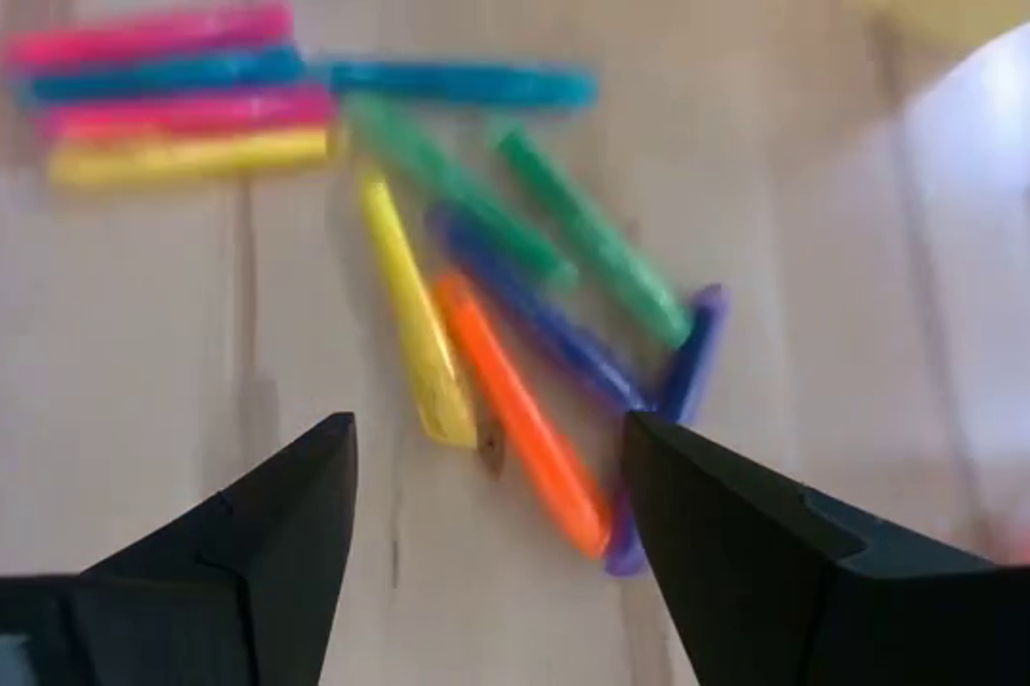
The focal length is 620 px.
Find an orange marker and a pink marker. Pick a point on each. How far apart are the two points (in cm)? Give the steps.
Orange marker: pixel (563, 483), depth ≈ 17.2 cm
Pink marker: pixel (290, 105), depth ≈ 18.8 cm
Difference in the image plane ≈ 13.6 cm
Depth difference = 18.8 − 17.2 = 1.6 cm
Straight-line distance = √(difference in the image plane² + depth difference²) = √(13.6² + 1.6²) = 13.7 cm
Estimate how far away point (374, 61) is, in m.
0.20
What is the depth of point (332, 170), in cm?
19.1
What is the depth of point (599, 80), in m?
0.20
